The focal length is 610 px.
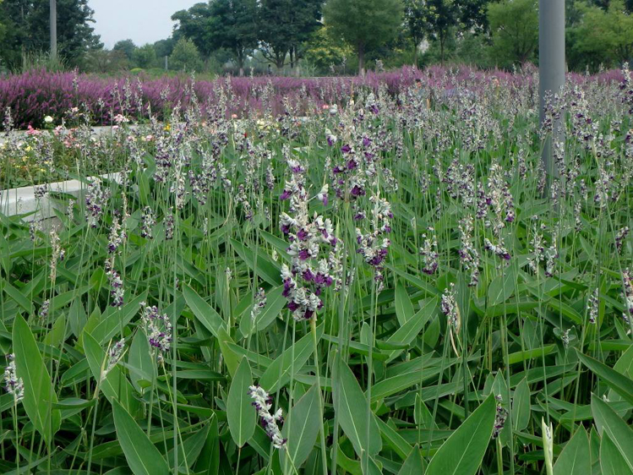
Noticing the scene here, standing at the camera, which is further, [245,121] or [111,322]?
[245,121]

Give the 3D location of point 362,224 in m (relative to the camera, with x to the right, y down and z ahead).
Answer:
(0.19, -0.05, 2.52)

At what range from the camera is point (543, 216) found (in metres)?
4.02

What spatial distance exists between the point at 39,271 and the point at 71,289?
22 cm

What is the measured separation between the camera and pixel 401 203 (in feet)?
12.8

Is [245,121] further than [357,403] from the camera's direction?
Yes

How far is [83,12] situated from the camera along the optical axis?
155 feet

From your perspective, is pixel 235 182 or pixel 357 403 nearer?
pixel 357 403

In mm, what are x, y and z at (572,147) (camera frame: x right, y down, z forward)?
(1836, -645, 4396)

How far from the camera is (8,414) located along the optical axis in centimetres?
213

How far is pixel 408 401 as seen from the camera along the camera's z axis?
201 cm

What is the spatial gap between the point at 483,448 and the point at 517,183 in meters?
2.89

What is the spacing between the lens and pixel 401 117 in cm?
418

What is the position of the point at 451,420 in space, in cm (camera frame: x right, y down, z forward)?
(43, 58, 196)

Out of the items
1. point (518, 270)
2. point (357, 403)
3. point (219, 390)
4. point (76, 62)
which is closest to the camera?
point (357, 403)

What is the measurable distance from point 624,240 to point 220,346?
6.83ft

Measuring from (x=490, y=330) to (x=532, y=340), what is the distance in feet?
0.59

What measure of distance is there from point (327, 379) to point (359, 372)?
55cm

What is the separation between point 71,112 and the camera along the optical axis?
17.3 ft

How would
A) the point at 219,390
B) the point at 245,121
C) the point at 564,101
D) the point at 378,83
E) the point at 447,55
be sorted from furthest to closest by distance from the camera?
the point at 447,55 → the point at 378,83 → the point at 245,121 → the point at 564,101 → the point at 219,390

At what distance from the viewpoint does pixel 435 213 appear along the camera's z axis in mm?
3958

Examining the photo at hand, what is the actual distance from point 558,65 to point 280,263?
2715 mm

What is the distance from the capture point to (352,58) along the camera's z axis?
5753 centimetres
